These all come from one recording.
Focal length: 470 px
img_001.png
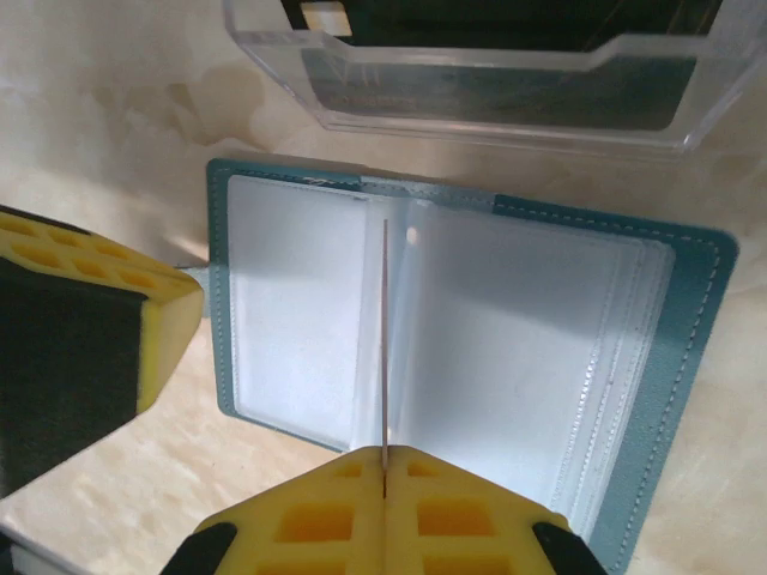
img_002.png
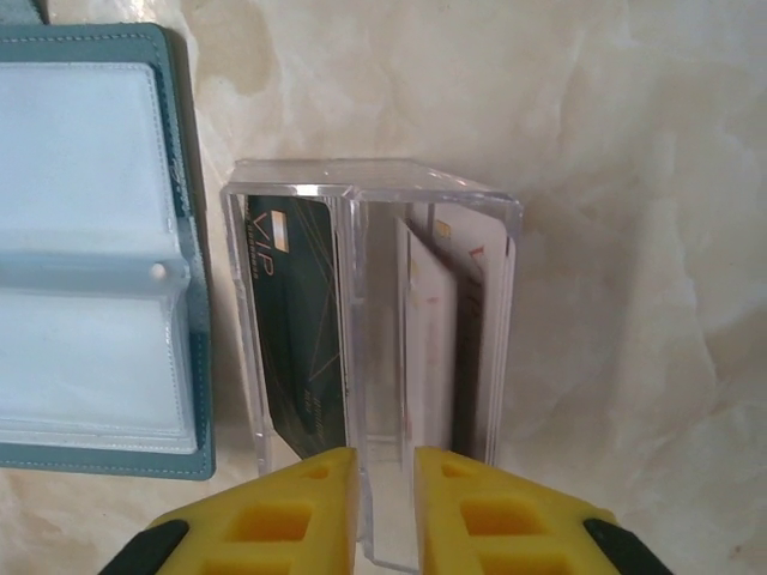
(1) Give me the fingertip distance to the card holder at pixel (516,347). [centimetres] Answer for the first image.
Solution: 6.7
